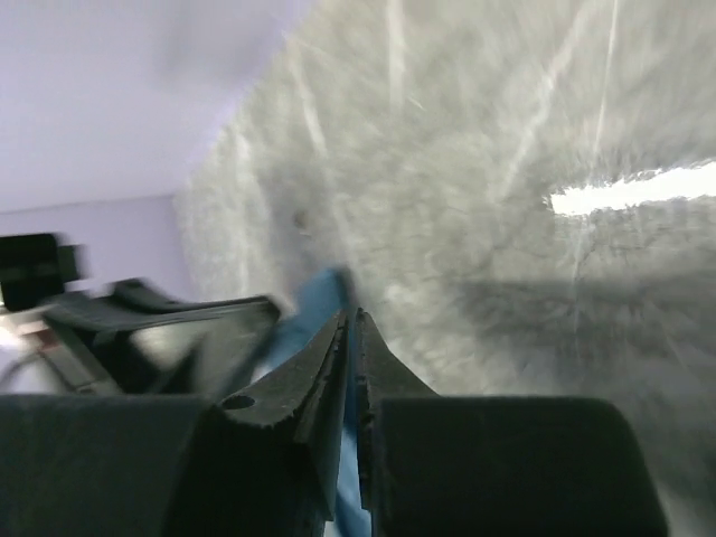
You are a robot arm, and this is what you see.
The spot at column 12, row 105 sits 24.9 centimetres from the camera.
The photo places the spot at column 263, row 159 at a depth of 27.8 centimetres.
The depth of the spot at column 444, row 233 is 14.4 centimetres.
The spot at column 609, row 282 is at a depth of 9.9 centimetres.
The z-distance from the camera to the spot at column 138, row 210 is 70.3 centimetres.
